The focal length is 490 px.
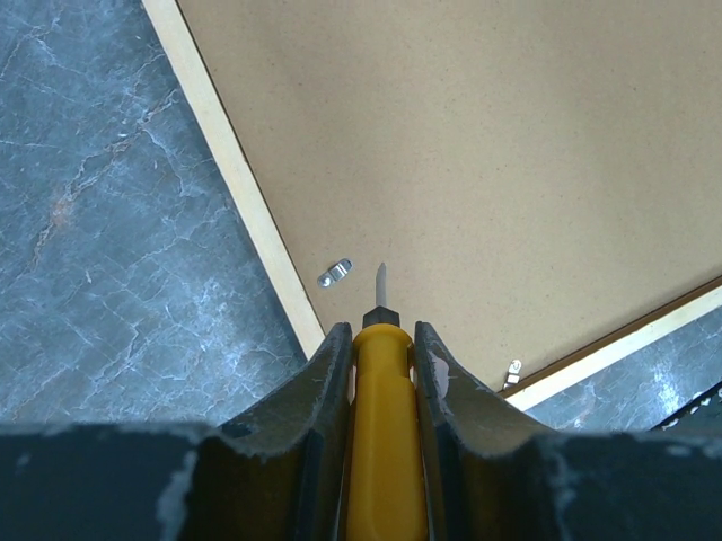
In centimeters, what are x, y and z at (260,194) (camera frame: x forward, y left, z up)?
(26.6, 5.4, 4.1)

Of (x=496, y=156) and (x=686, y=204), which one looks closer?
(x=496, y=156)

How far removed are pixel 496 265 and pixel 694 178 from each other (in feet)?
0.531

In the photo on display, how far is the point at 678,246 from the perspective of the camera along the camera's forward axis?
1.095ft

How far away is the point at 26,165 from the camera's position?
0.260 metres

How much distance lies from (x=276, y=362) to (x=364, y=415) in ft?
0.750

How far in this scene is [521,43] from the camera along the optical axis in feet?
0.950

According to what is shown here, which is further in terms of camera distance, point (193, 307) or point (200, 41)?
point (193, 307)

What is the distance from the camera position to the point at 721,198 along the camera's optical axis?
0.336m

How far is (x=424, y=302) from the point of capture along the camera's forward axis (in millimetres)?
303

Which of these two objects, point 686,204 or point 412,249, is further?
point 686,204

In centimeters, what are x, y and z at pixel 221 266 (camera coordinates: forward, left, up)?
(28.6, 8.0, 0.2)

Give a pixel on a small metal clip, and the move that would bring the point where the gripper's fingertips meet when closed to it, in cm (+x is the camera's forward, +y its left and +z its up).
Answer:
(335, 273), offset (14.0, 2.2, 1.7)

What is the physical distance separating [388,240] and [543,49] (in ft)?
0.498

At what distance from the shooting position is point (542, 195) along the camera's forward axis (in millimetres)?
307

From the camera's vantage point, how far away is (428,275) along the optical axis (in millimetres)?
301

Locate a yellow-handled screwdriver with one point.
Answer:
(388, 428)

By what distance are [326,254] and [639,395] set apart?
0.870ft

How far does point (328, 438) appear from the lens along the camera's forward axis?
6.7 cm
